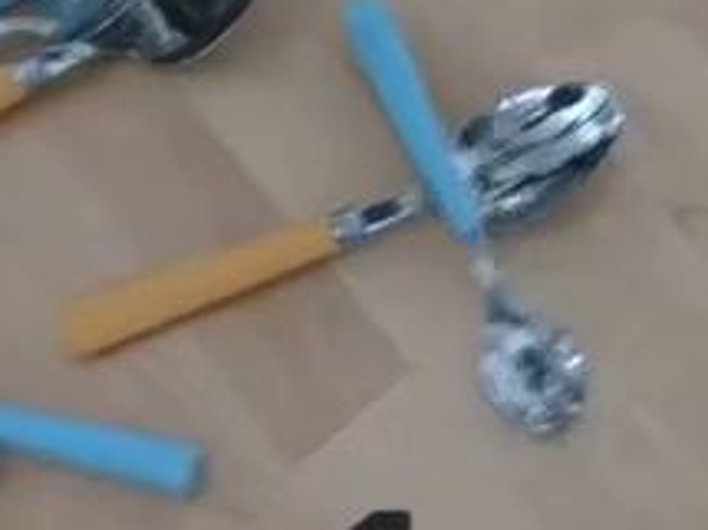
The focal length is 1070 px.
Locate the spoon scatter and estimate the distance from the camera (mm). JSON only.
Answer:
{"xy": [192, 1], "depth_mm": 364}

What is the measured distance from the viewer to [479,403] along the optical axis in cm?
32.4

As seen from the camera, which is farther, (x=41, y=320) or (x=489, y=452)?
(x=41, y=320)

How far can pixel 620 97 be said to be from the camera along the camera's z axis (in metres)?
0.35

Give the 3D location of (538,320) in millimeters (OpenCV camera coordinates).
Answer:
(58, 18, 325)

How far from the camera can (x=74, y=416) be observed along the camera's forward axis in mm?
347

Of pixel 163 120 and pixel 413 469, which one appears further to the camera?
pixel 163 120

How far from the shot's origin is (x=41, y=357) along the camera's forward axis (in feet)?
1.17

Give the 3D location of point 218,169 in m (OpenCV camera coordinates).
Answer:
(-0.044, -0.031, 0.365)

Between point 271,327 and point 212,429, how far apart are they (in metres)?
0.04

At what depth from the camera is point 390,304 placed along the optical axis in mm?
339

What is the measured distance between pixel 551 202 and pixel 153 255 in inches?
5.18

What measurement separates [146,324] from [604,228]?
14.9cm

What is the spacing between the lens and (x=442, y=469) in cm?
32.0

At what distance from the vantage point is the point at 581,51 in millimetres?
354

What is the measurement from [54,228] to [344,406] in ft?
0.39

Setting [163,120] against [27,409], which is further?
[163,120]

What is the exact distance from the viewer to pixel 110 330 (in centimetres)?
34.9
